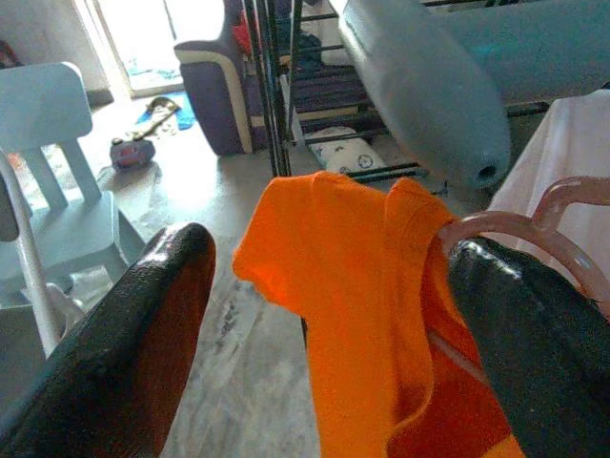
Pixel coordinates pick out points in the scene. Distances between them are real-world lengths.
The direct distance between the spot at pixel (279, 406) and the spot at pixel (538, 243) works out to 81.6 cm.
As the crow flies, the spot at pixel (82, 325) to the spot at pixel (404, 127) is 7.2 cm.
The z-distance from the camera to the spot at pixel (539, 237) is 11.0 cm.
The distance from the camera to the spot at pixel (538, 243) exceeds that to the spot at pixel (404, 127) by 2.8 cm.
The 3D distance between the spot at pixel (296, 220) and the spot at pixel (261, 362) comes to 79.7 cm.
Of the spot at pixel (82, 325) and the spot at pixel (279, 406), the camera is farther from the spot at pixel (279, 406).
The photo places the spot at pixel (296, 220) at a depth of 17.9 cm.
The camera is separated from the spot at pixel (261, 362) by 90.3 cm.
